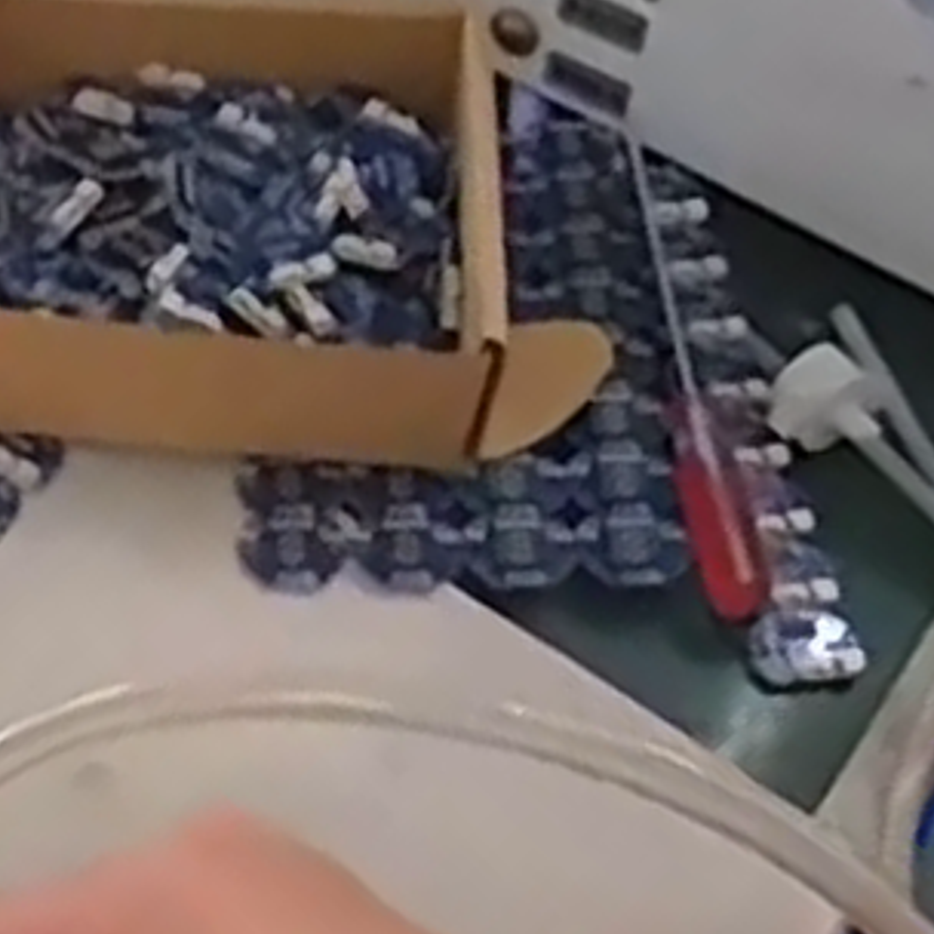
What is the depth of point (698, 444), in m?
0.565
